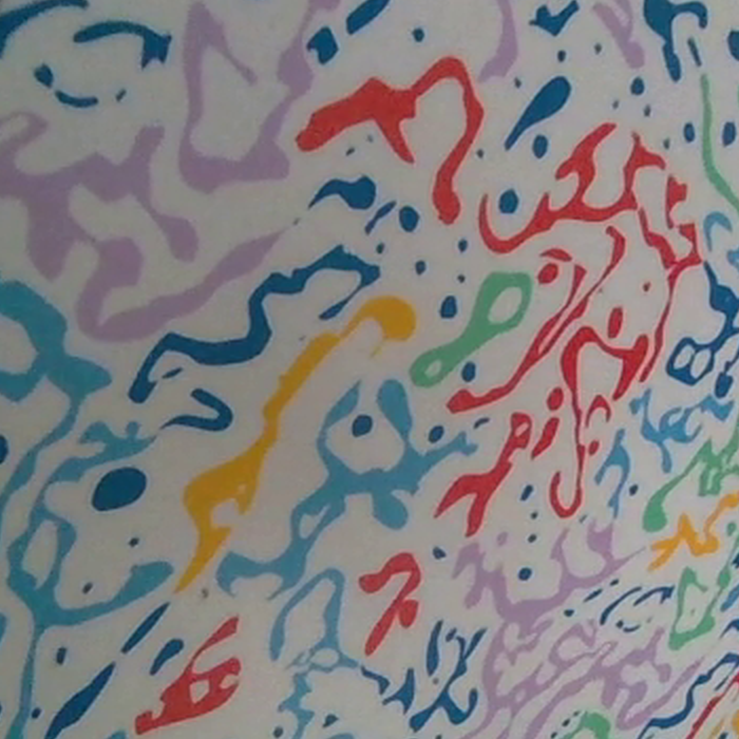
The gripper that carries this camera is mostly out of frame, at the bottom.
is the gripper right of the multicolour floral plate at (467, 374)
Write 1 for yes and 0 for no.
0
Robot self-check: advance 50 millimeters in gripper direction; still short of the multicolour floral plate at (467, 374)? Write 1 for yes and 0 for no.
0
